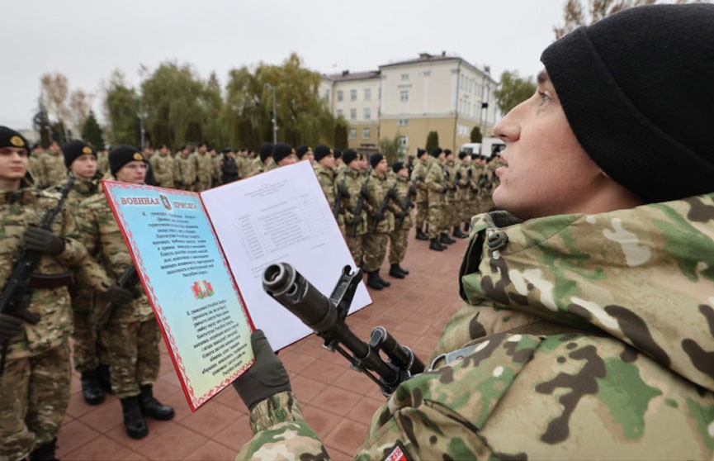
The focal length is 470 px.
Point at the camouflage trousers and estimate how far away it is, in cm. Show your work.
Position in the image: (132, 355)
Edge pixels: (128, 396), (134, 322)
Span in pixels = sqrt((134 - 128)**2 + (396 - 322)**2) = 74 px
Actual span ~ 46.4 cm
Depth = focal length * actual span / span in pixels = 470 * 46.4 / 74 = 294.7 cm
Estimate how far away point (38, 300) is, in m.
2.51
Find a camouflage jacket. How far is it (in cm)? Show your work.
Position in the image: (108, 259)
Edge pixels: (87, 199), (130, 321)
Span in pixels = sqrt((130 - 87)**2 + (321 - 199)**2) = 129 px
Actual span ~ 80.1 cm
Depth = focal length * actual span / span in pixels = 470 * 80.1 / 129 = 291.8 cm
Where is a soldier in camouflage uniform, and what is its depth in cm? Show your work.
Position in the image: (130, 309)
Edge pixels: (110, 153), (139, 438)
Span in pixels = sqrt((139 - 110)**2 + (438 - 153)**2) = 286 px
Actual span ~ 177.9 cm
Depth = focal length * actual span / span in pixels = 470 * 177.9 / 286 = 292.4 cm
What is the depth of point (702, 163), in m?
1.07
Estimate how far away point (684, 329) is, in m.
0.98
